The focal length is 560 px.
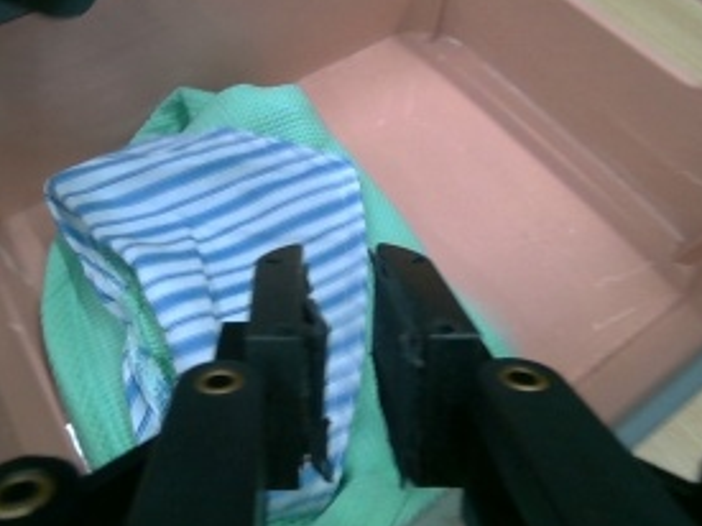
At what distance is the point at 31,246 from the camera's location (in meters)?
0.209

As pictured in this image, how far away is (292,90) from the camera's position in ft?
0.736

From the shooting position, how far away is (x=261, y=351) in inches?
2.77

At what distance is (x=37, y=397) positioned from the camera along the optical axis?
7.21 inches

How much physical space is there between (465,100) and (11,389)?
0.222m

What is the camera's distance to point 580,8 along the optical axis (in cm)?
22.2

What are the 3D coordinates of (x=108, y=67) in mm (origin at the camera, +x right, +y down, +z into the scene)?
(-90, -73, 196)

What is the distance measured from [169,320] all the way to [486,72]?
19.0 cm

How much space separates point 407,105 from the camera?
256 mm

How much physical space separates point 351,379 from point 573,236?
0.115 m

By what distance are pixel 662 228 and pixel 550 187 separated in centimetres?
4.5

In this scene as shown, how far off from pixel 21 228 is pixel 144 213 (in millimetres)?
68

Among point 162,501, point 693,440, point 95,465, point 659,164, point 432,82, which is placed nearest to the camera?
point 162,501

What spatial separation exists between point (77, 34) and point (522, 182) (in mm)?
180

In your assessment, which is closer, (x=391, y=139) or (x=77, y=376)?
(x=77, y=376)

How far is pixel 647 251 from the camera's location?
22.8 cm

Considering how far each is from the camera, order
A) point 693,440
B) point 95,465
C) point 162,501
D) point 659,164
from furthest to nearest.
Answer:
1. point 659,164
2. point 693,440
3. point 95,465
4. point 162,501

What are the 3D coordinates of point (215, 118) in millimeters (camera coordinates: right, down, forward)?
(-52, -55, 207)

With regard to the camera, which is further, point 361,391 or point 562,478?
point 361,391

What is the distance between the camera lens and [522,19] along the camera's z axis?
24.4cm

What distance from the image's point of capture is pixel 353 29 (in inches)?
10.21

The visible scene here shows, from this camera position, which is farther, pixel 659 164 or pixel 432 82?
pixel 432 82

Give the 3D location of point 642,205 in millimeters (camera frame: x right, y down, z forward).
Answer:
(117, -23, 237)
